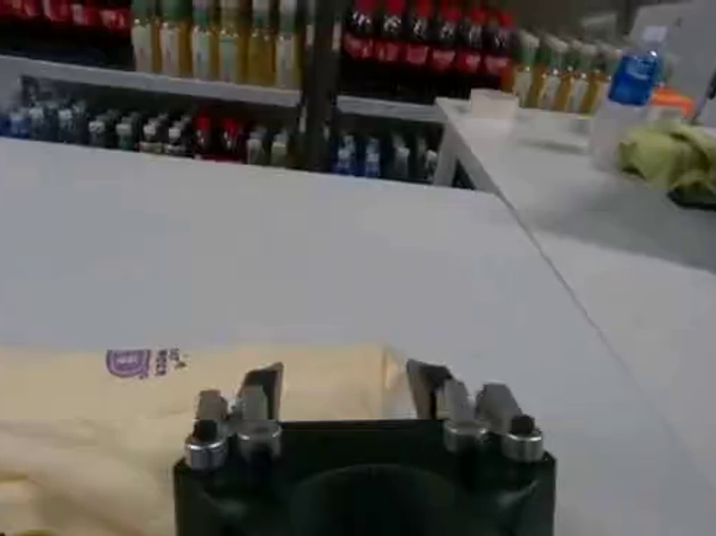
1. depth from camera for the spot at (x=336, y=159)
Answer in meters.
Roughly 1.364 m from the viewpoint.
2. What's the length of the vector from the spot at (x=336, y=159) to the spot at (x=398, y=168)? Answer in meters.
Around 0.177 m, point to point.
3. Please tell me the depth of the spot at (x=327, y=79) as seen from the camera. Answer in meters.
Looks like 1.167 m.
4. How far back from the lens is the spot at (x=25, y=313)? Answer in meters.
Roughly 0.308 m from the viewpoint.
